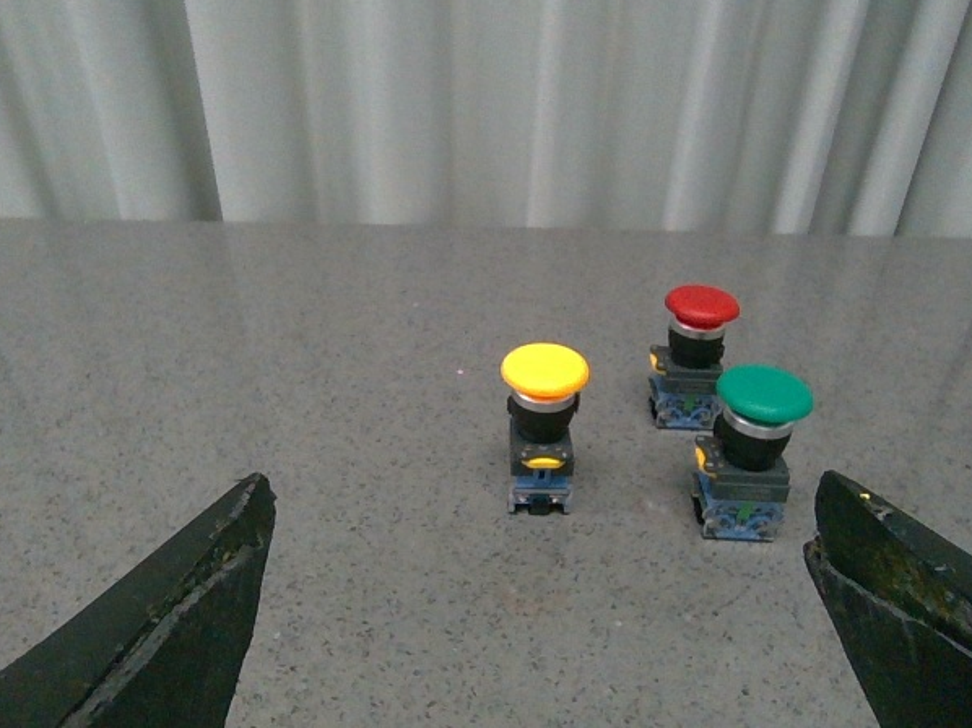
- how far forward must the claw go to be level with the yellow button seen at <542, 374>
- about 165 millimeters
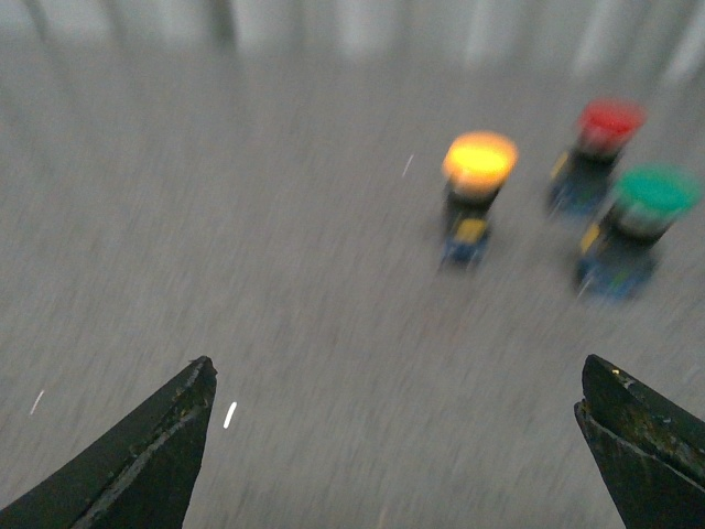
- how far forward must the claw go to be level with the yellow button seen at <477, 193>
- about 163 millimeters
